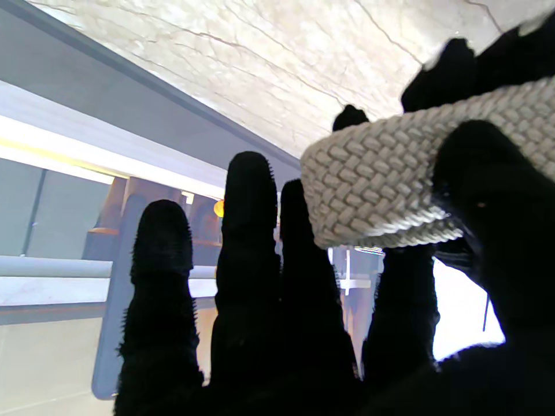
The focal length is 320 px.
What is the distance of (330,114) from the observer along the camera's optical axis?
0.417m

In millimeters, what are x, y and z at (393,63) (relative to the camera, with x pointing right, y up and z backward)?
(103, 128, -271)

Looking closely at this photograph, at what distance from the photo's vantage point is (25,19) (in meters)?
0.322

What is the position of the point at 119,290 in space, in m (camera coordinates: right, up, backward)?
(-0.182, -0.097, -0.382)

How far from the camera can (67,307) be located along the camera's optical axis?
1.121 feet

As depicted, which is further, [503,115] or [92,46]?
[92,46]

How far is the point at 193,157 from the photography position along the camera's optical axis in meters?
0.476

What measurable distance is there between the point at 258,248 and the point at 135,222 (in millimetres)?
343

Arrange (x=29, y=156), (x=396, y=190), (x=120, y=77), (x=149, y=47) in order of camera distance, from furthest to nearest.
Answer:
(x=120, y=77) > (x=149, y=47) > (x=29, y=156) > (x=396, y=190)

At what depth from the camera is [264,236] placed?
101mm

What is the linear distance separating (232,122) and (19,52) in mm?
278

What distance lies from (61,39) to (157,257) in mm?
358

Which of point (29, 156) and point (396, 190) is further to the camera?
point (29, 156)

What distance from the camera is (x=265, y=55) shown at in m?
0.311

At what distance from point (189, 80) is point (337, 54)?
21.6 cm

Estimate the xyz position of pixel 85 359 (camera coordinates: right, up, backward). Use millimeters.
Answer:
(-204, -162, -353)

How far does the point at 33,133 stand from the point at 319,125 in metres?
0.335

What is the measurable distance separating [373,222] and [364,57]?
0.239 metres

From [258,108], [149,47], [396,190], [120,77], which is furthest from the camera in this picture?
[258,108]

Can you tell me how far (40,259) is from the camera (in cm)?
32.5

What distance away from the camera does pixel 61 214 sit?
340 mm

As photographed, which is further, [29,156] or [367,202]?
[29,156]

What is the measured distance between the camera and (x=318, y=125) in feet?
1.530
